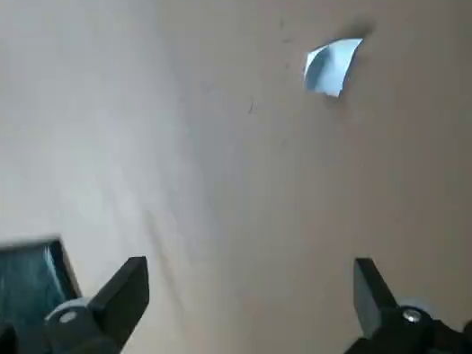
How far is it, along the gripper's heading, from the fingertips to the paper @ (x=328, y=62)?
approximately 23.9 centimetres
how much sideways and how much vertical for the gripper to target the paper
6.9 centimetres right, 11.2 centimetres up
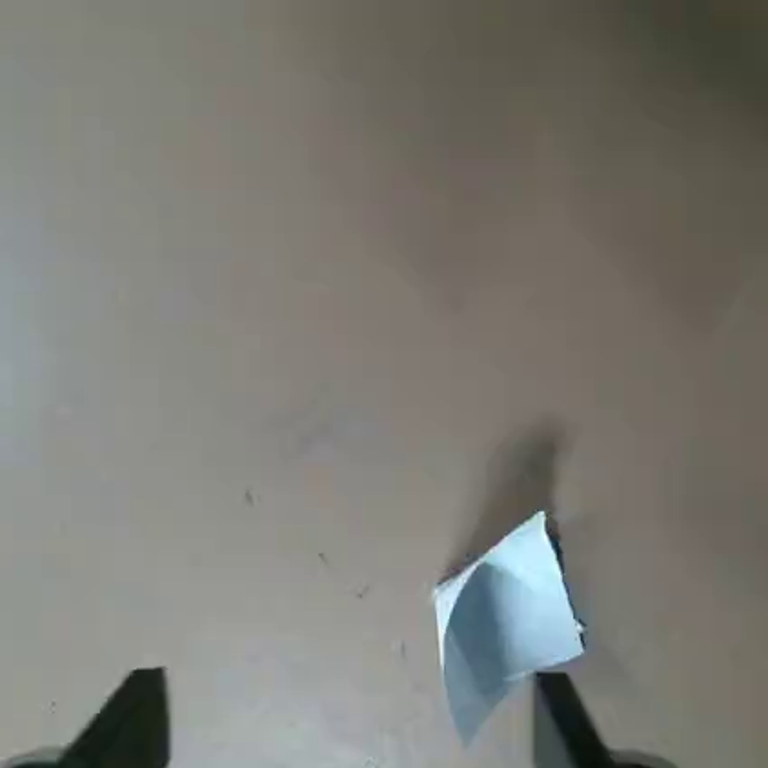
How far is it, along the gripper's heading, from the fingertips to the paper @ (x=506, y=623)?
approximately 9.9 centimetres
